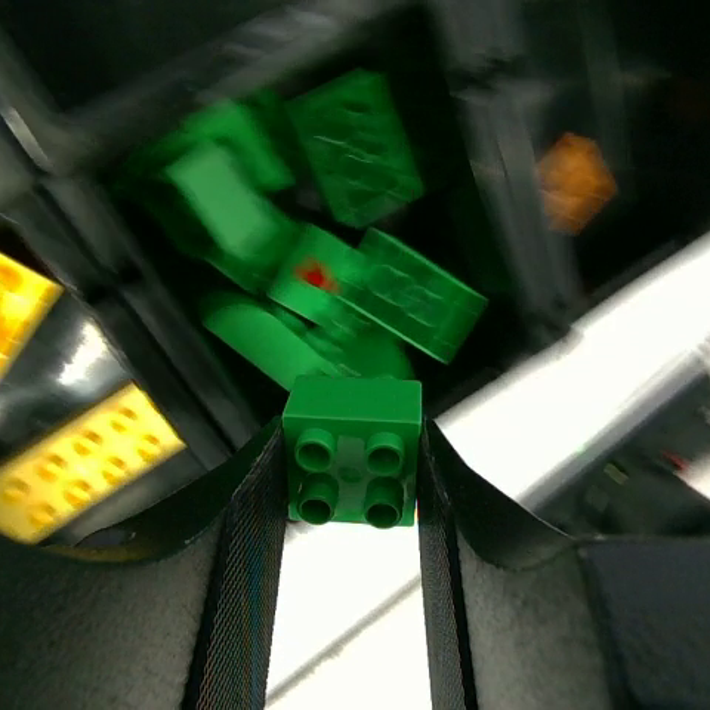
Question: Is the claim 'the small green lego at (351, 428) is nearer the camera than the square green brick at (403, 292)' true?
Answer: Yes.

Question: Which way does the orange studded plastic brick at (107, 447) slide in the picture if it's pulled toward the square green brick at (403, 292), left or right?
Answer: Right.

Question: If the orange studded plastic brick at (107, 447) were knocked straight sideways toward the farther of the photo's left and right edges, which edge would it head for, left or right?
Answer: Right.

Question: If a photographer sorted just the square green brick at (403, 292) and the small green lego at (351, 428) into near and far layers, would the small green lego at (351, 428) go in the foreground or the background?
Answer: The foreground.

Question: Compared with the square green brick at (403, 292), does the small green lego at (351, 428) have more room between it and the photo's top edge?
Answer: Yes.

